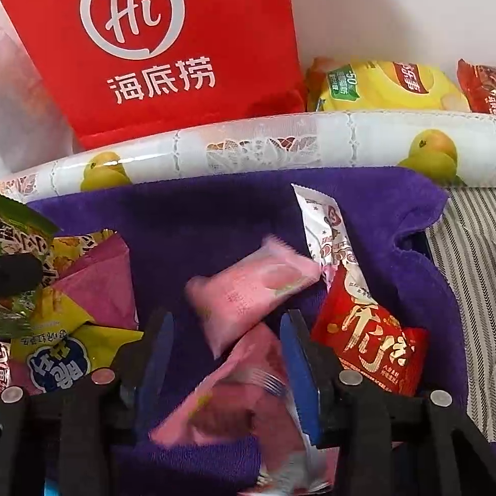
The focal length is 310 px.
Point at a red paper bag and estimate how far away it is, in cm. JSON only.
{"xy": [148, 10], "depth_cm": 17.5}
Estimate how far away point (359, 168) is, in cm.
19.3
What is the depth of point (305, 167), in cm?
20.3
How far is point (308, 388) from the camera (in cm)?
7.6
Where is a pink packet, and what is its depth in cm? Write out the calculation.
Location: (236, 298)
Edges: (202, 319), (293, 250)
Size in the image = √((293 - 202)² + (319 - 250)²) = 114 px
Physical size ≈ 6.6 cm
Distance = focal length · physical size / size in the image = 310 · 6.6 / 114 = 17.9 cm
